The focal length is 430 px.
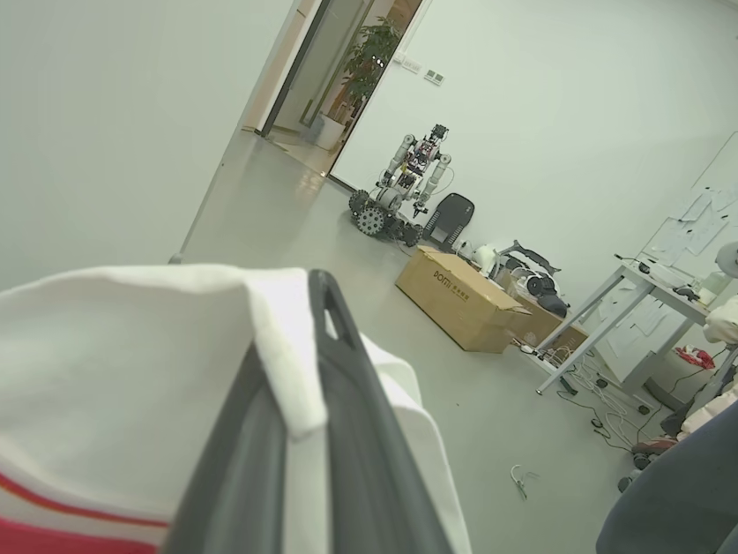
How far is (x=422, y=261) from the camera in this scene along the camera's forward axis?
2462mm

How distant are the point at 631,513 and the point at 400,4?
463.6cm

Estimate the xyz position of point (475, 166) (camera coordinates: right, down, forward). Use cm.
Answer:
(86.6, -91.9, 372.8)

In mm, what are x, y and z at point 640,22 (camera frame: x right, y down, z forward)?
(1901, -1794, 3238)

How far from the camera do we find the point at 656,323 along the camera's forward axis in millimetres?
3152

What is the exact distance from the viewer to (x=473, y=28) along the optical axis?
3450 mm

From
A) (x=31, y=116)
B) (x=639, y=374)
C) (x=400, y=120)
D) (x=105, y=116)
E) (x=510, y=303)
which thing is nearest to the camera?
(x=31, y=116)

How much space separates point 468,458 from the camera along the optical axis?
1.50 m

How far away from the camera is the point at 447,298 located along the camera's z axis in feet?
7.65

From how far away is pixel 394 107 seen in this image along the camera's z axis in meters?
3.74

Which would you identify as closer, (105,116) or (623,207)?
(105,116)

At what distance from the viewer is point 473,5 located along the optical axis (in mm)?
3405

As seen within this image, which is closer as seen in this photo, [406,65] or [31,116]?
[31,116]

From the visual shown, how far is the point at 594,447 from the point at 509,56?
2.80m

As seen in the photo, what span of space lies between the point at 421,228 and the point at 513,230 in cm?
85.2

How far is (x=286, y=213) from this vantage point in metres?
2.67

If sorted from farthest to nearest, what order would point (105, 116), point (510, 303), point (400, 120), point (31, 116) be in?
point (400, 120) > point (510, 303) > point (105, 116) > point (31, 116)

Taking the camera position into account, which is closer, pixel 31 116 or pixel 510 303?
pixel 31 116

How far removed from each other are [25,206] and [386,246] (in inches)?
105.83

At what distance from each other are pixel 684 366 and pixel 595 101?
2069mm

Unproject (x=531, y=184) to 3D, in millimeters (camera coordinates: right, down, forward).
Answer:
(1277, -743, 3680)

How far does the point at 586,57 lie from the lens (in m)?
3.36

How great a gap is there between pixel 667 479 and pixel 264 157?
3.49 metres
